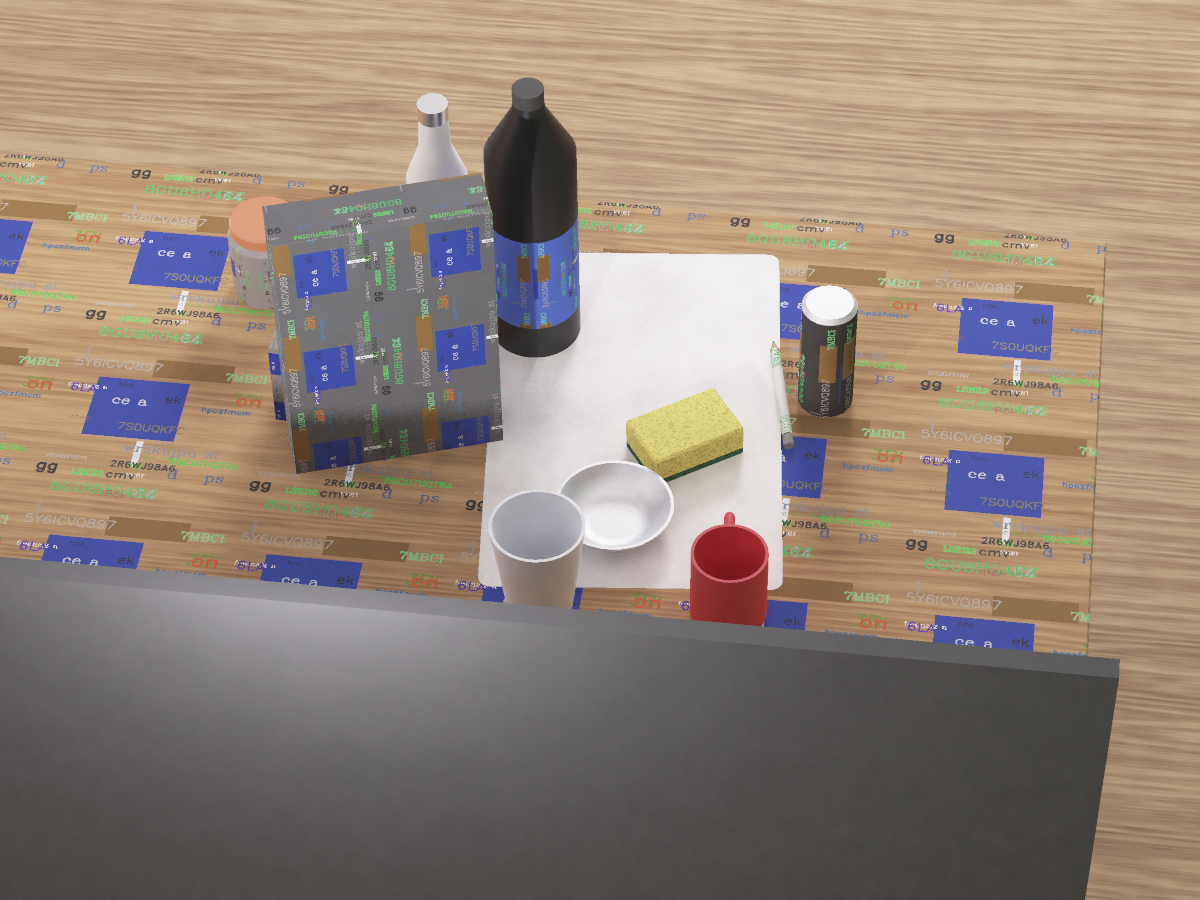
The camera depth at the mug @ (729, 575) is 3.21 meters.
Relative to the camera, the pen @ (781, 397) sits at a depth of 3.36 meters.
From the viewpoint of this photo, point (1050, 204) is 4.52 meters away.
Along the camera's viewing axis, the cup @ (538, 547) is 3.20 meters out.
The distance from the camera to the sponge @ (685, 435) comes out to 3.30 meters.
